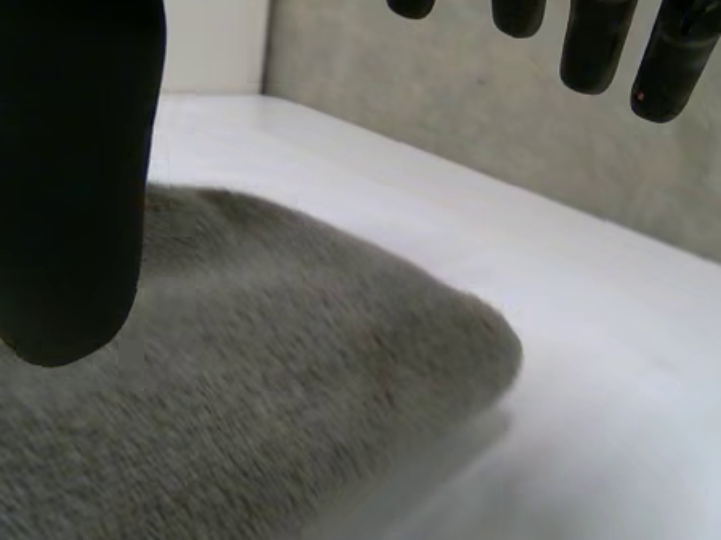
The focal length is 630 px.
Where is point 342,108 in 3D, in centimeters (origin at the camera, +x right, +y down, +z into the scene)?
(-2.4, -22.0, 85.6)

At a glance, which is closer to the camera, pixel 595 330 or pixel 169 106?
pixel 595 330

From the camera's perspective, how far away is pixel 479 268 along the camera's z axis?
1.624 ft

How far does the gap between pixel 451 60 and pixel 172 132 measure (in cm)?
32.3

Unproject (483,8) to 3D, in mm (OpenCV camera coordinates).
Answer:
(135, -288, 683)

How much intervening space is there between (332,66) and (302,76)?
6.1 centimetres

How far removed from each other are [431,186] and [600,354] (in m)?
0.292

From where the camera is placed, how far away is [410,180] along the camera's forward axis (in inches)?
26.00

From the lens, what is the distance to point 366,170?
663 millimetres

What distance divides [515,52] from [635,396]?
430 mm

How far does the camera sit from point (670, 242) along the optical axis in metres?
0.602

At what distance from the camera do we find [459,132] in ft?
2.427

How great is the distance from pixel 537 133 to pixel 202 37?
1.488ft

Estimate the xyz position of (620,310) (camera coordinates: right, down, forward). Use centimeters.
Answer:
(19.6, 3.0, 46.6)

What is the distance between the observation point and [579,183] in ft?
2.146

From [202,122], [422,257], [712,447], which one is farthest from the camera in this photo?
[202,122]

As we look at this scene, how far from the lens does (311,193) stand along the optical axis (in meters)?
0.574

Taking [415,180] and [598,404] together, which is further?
[415,180]

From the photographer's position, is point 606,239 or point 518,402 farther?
point 606,239

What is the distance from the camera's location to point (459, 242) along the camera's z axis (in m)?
0.529

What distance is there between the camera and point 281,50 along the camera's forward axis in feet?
2.984

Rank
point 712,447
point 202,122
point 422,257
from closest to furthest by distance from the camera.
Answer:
point 712,447 → point 422,257 → point 202,122

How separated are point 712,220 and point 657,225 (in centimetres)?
5.0
